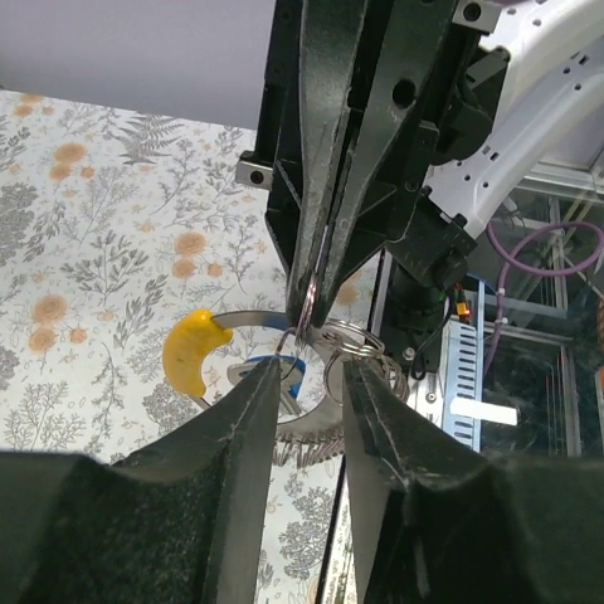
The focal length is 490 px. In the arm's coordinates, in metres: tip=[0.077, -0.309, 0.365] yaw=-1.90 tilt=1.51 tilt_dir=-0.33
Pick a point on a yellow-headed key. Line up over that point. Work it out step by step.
Yellow-headed key: at (186, 359)
Spot straight below the gripper: (290, 562)
Offset right in the picture ≈ -0.045 m
Offset up in the picture ≈ 0.021 m
Picture right, in the arm's axes = (cos(yaw), sin(yaw)) = (cos(-1.90), sin(-1.90)) = (-0.323, -0.946)
Picture up, in the arm's axes = (-sin(yaw), cos(yaw)) = (0.946, -0.323)
Move = offset right * picture right + offset up * picture up = -0.045 * (-0.323, -0.946) + 0.021 * (0.946, -0.323) = (0.034, 0.036) m
Target = tip + move = (0.077, -0.309) + (0.034, 0.036) = (0.111, -0.273) m
Distance to move = sqrt(0.034^2 + 0.036^2) = 0.050 m
Lined up before the move (within 0.02 m)? 0.050 >= 0.02, so no
